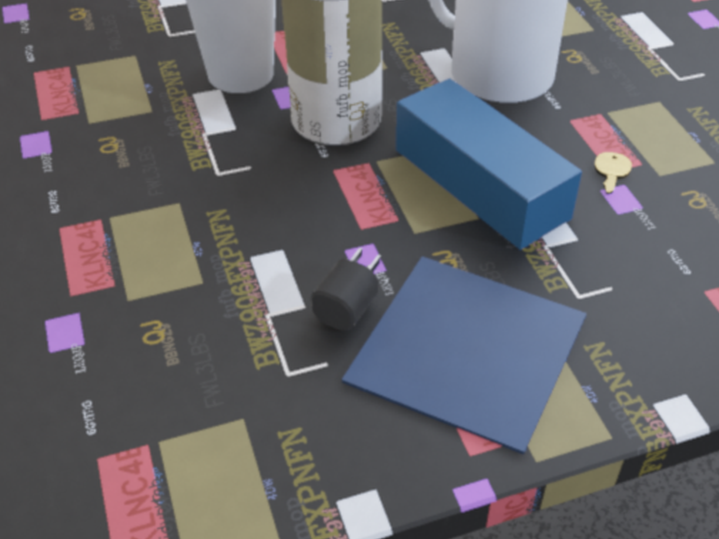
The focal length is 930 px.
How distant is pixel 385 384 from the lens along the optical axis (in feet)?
1.694

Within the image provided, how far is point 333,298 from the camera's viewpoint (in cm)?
53.0

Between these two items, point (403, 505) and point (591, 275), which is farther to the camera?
point (591, 275)

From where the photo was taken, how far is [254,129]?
0.685 m

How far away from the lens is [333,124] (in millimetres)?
652

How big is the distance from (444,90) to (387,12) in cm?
18.5

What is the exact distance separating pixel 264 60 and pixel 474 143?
193mm

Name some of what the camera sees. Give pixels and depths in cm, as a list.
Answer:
- mug [505,12]: 65.3 cm
- plug [345,293]: 53.2 cm
- block [487,161]: 58.9 cm
- tile [468,352]: 53.1 cm

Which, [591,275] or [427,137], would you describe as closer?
[591,275]

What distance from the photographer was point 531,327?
21.42 inches

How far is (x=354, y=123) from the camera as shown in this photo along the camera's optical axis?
0.655 meters

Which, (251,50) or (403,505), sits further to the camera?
(251,50)

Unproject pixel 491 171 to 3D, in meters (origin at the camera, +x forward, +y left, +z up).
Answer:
(0.582, -0.083, 0.062)

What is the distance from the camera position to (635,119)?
27.18 inches

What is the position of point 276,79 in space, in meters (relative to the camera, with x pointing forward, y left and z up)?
(0.729, 0.064, 0.148)

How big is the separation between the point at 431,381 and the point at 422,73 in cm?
30.7

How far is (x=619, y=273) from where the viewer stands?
22.78 inches

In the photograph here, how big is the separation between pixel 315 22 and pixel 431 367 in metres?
0.235
